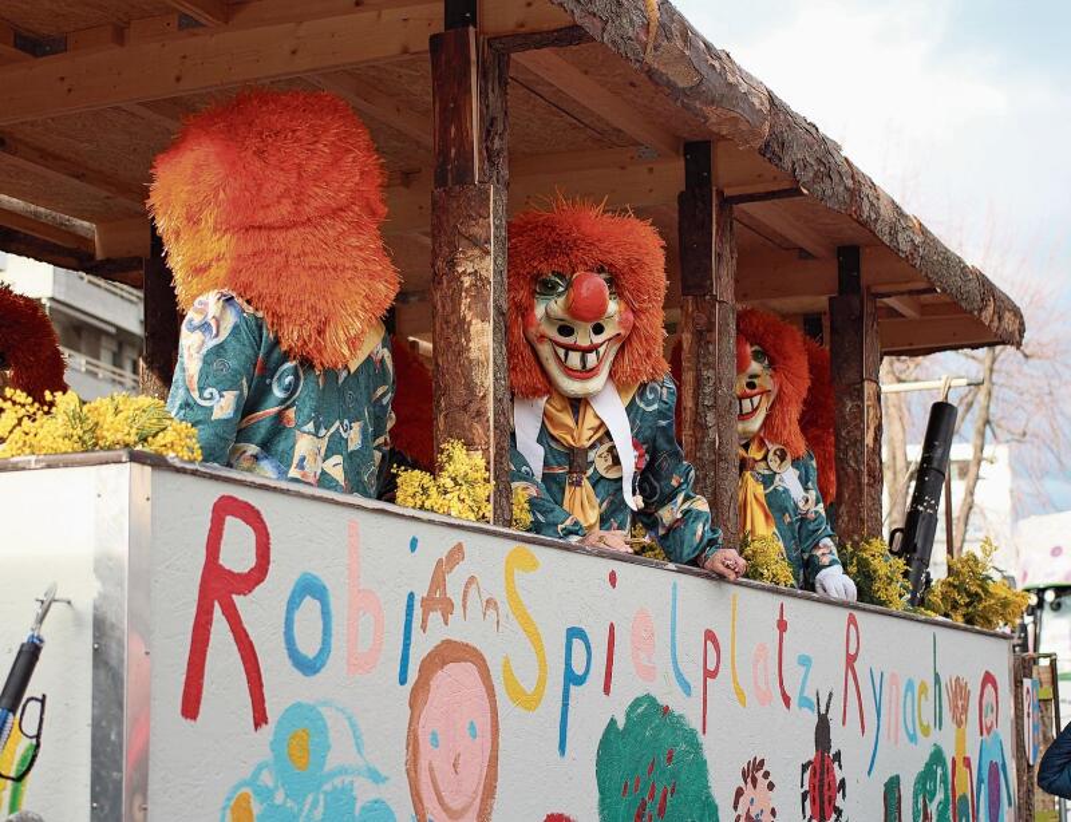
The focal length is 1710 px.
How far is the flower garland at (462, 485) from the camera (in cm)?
446.9
